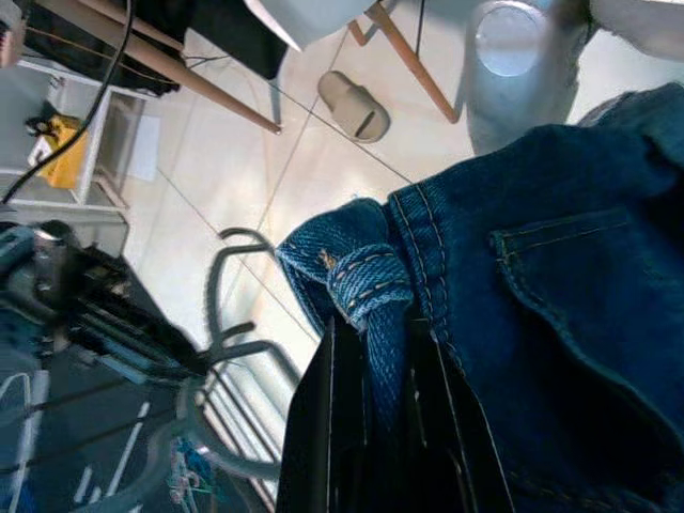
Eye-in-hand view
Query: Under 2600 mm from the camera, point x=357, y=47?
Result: yes
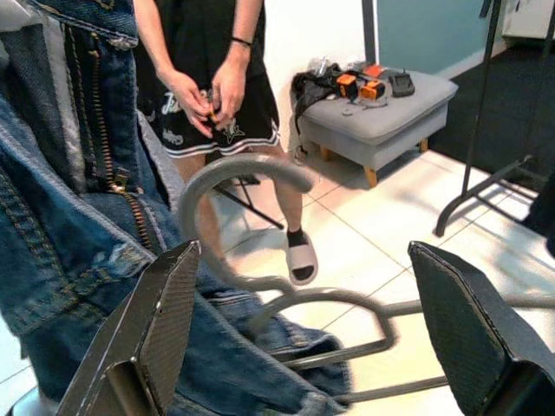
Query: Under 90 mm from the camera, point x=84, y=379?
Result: yes
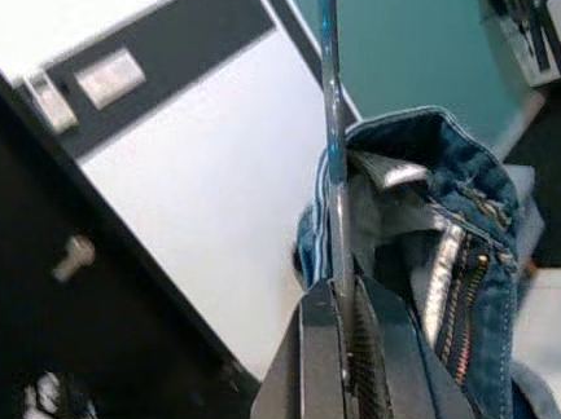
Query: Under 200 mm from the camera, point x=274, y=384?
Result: yes
